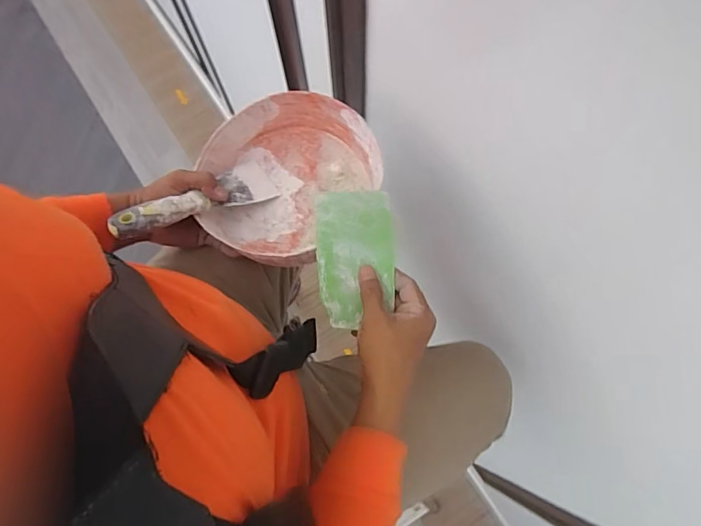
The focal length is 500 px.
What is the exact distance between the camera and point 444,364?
656 mm

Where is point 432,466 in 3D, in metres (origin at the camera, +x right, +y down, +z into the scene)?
(0.108, 0.268, 0.653)

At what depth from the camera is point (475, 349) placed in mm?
690

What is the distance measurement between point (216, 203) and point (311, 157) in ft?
0.438

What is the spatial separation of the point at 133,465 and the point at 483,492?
7.341 ft

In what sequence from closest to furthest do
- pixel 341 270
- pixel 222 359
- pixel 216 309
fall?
1. pixel 222 359
2. pixel 216 309
3. pixel 341 270

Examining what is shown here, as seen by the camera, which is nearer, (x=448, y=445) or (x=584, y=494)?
(x=448, y=445)

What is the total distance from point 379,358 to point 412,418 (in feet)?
0.631

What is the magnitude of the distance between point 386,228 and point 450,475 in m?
0.370

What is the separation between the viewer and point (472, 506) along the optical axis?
7.171 ft

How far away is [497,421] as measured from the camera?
66.5 cm

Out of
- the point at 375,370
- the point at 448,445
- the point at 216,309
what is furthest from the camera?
the point at 448,445

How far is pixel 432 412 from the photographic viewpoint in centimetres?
62.4

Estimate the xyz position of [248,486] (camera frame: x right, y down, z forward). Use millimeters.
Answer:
(-59, 128, 285)

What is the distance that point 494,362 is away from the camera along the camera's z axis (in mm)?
668

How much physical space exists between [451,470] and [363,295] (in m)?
0.318

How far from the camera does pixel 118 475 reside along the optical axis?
194 mm

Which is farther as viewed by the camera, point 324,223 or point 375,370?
point 324,223

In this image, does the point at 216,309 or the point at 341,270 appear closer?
the point at 216,309

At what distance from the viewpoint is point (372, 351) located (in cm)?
47.7

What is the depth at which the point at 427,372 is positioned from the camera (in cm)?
64.5

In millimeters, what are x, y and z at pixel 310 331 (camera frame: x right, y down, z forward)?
(-40, 69, 504)

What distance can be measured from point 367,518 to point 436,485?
0.308 m
